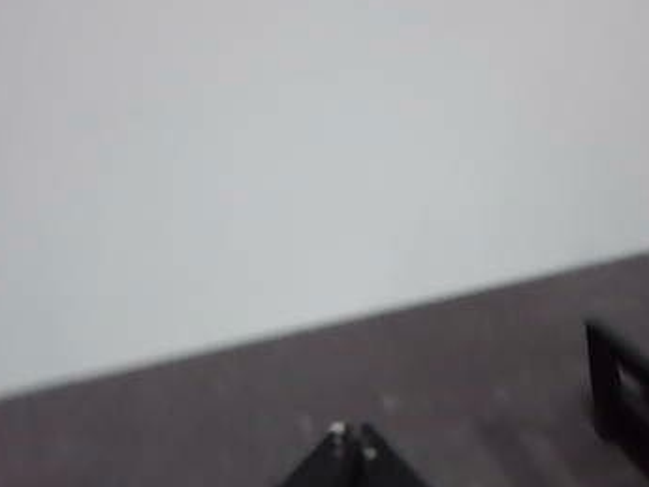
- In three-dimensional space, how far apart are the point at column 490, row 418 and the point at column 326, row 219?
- 27.8 centimetres
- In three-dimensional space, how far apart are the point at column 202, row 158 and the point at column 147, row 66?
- 8.9 centimetres
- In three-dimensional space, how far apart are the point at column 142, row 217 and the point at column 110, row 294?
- 7.7 centimetres
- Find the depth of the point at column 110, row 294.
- 77.4 centimetres
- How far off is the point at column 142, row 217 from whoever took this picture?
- 76.2 centimetres
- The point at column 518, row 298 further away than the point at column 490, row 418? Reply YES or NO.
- YES
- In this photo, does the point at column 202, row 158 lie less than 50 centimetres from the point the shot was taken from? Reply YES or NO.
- NO
